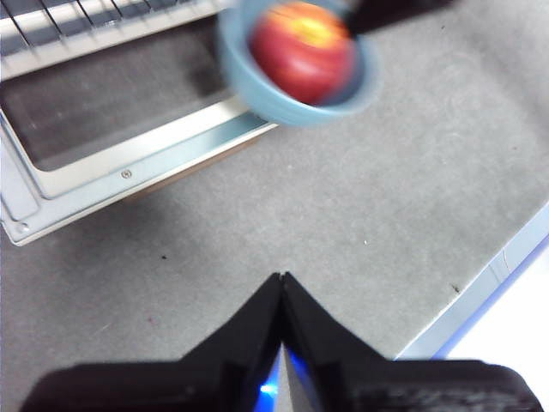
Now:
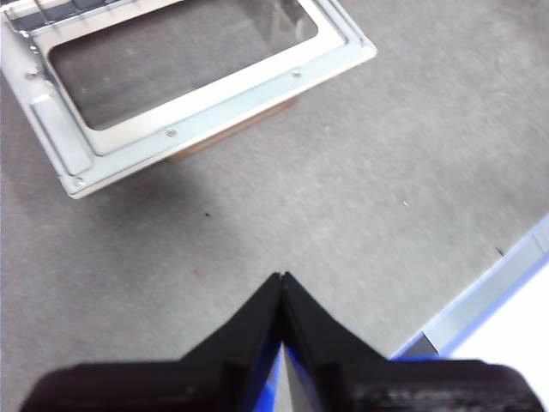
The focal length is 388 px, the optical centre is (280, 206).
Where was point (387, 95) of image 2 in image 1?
[347, 134]
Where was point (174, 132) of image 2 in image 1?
[130, 173]
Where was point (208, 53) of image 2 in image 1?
[169, 89]
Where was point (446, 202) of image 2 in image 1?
[404, 241]
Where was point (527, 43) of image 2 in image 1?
[477, 85]
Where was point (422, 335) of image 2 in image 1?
hidden
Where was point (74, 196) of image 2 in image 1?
[18, 243]
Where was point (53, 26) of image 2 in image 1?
[2, 60]
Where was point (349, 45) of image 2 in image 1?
hidden
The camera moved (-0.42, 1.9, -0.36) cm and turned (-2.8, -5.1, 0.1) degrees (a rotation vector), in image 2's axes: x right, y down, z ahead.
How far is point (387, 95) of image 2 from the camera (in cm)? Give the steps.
Match in image 1: (347, 134)
Lens distortion: small
With the camera's turn undone = (347, 134) rotated by (2.8, 5.1, -0.1) degrees = (384, 112)
Disparity in y = 112 - 95 = 17 px
Pixels from centre = 112 - 206 = -94 px
Depth = (focal length * move down - pixels from centre * move ahead) / disparity = (388 * 1.9 - (-94) * (-0.36)) / 17 = (737.2 - 33.84) / 17 = 703.36 / 17 = 41.4 cm
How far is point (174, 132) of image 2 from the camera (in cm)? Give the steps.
Match in image 1: (130, 173)
Lens distortion: small
With the camera's turn undone = (130, 173) rotated by (2.8, 5.1, -0.1) degrees = (168, 155)
Disparity in y = 155 - 132 = 23 px
Pixels from centre = 155 - 206 = -51 px
Depth = (focal length * move down - pixels from centre * move ahead) / disparity = (388 * 1.9 - (-51) * (-0.36)) / 23 = (737.2 - 18.36) / 23 = 718.84 / 23 = 31.3 cm
